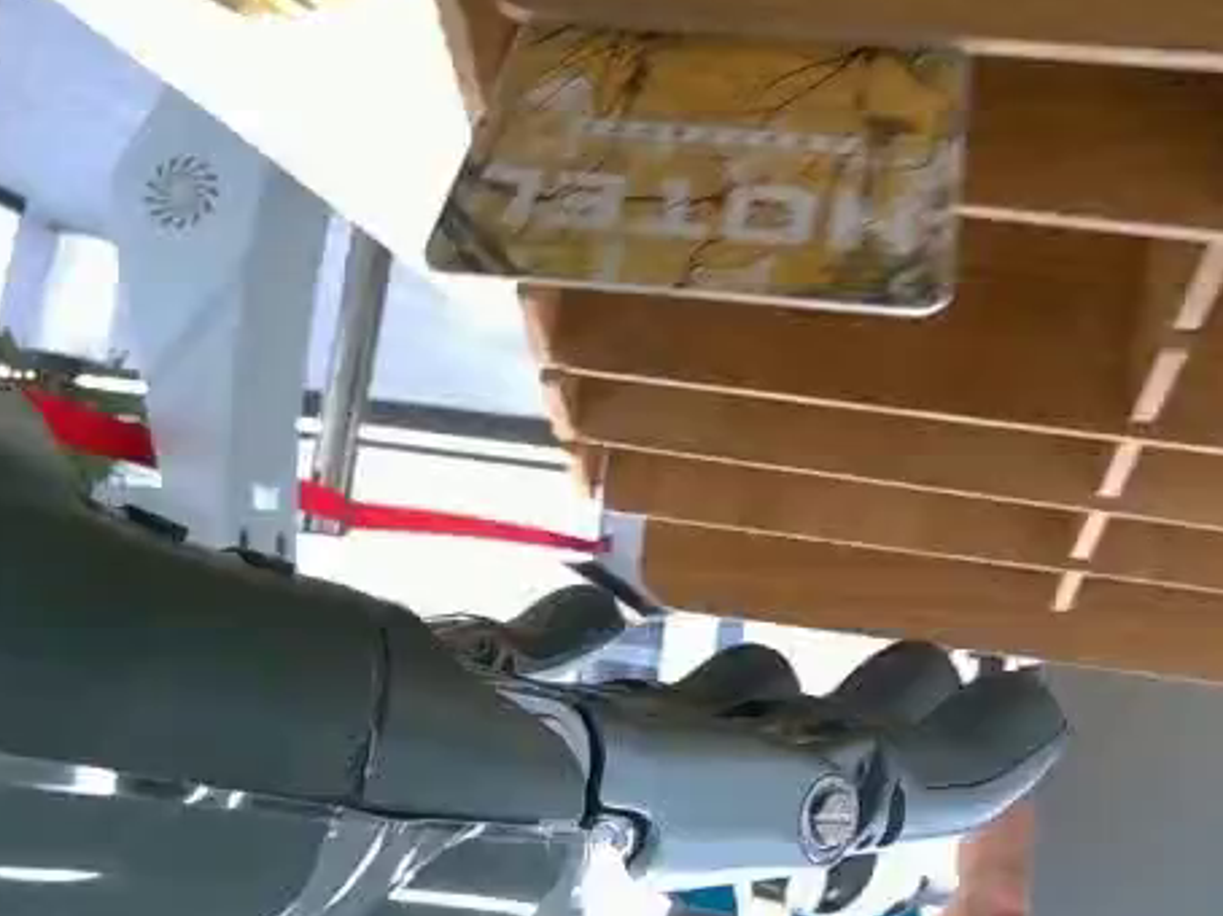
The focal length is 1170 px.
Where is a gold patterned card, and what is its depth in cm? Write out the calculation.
Pixel: (693, 165)
Endpoints: (476, 144), (959, 185)
Size in pixels = √((959 − 476)² + (185 − 144)²) = 485 px
Real size ≈ 5.4 cm
Distance from the camera = focal length × real size / size in pixels = 1170 × 5.4 / 485 = 13.0 cm
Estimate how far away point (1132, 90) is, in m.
0.163
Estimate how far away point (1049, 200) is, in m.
0.157
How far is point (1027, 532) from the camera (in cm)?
24.9
